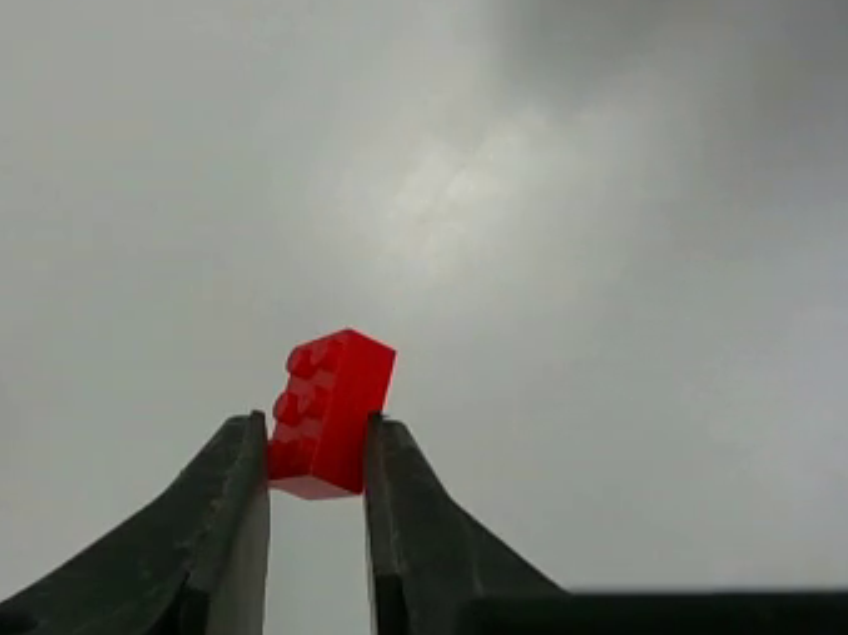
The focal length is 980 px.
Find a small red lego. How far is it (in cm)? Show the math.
Location: (338, 371)
Edge pixels: (275, 400), (365, 424)
Size in the image = √((365 − 275)² + (424 − 400)²) = 93 px
True size ≈ 1.5 cm
Depth = focal length × true size / size in the image = 980 × 1.5 / 93 = 15.8 cm
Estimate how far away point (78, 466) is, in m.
0.318
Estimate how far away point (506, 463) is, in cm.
32.0
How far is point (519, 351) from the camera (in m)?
0.322
